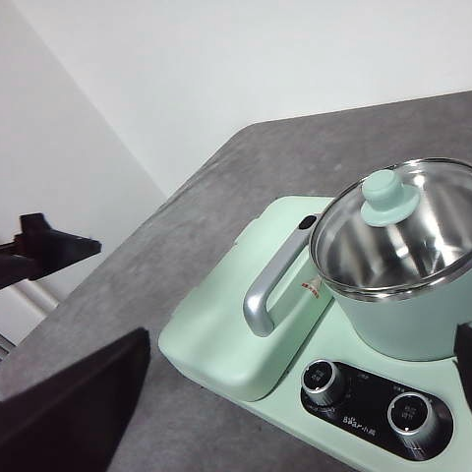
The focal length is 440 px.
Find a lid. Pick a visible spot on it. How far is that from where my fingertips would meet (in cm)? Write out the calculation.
Where the fingertips would meet: pixel (305, 341), depth: about 12.3 cm
Lid: pixel (430, 210), depth: about 34.5 cm
Forward = object depth - fingertip depth = 34.5 - 12.3 = 22.2 cm
Right of the fingertips: about 9.9 cm
Down from the fingertips: about -4.8 cm
Straight-line distance = sqrt(forward^2 + right^2 + down^2) = sqrt(22.2^2 + 9.9^2 + (-4.8)^2) = 24.8 cm
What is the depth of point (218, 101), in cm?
114.7
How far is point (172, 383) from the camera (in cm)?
56.3
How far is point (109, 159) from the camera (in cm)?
153.8
